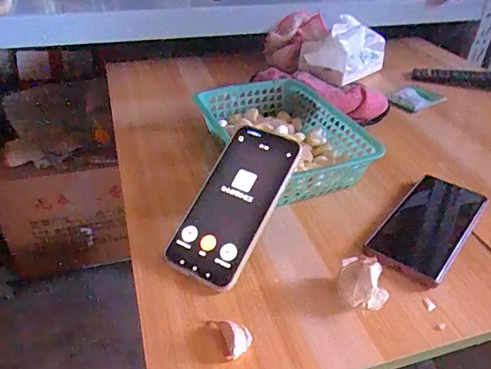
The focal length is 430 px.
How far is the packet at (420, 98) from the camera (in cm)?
71.3
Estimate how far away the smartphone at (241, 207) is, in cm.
41.7
